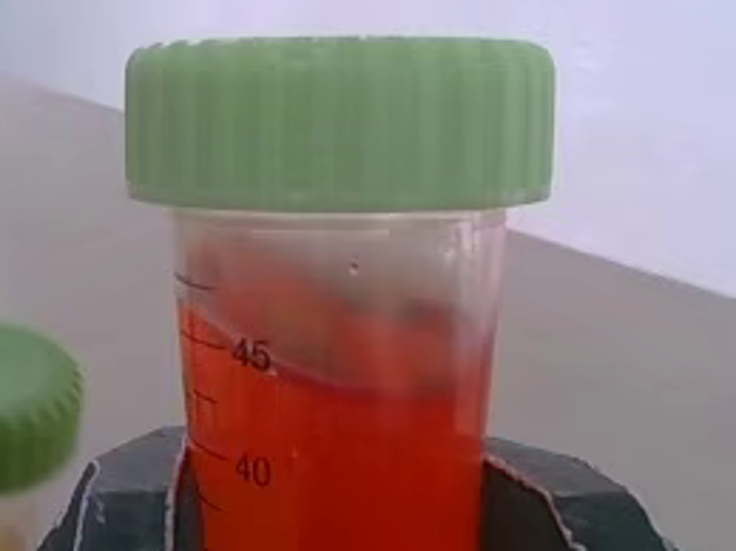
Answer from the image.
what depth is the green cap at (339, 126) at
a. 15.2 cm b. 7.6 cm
b
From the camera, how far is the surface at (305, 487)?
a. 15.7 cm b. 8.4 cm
b
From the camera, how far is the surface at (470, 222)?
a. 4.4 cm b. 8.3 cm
b
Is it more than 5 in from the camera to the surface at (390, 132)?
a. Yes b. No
b
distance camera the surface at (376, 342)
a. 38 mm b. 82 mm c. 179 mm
b
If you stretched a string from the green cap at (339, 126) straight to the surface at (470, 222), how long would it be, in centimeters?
1.3 cm
